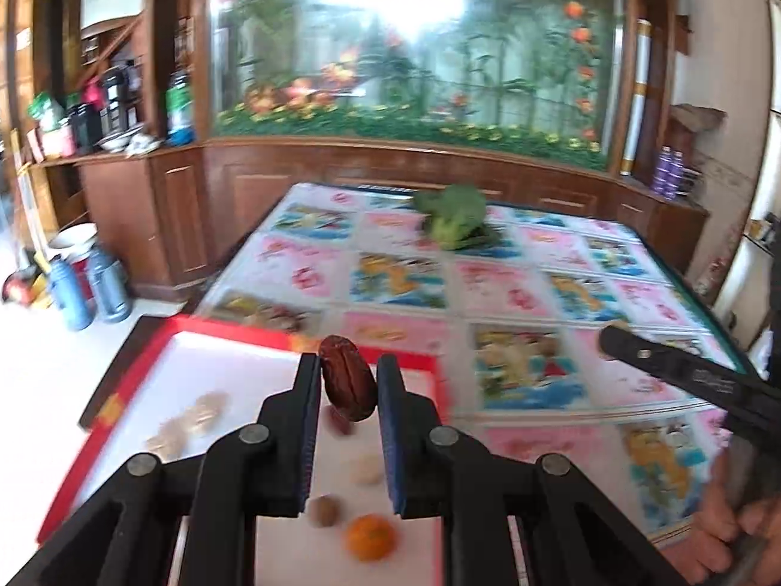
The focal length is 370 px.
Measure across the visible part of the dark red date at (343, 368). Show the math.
Physical size ≈ 3.1 cm
Edges: (330, 335), (363, 420)
Size in the image = √((363 - 330)² + (420 - 335)²) = 91 px
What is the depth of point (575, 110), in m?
1.237
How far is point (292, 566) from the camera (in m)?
0.176
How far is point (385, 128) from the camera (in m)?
1.351
